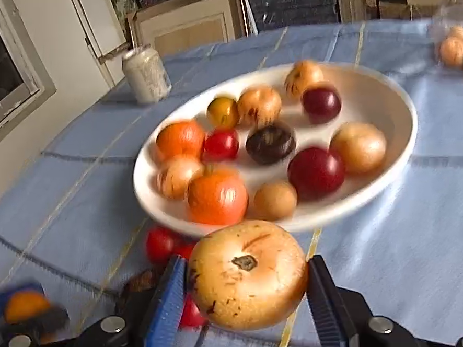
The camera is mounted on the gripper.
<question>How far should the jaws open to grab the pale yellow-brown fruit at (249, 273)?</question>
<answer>4.4 cm</answer>
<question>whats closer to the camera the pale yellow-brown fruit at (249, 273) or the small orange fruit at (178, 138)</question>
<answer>The pale yellow-brown fruit</answer>
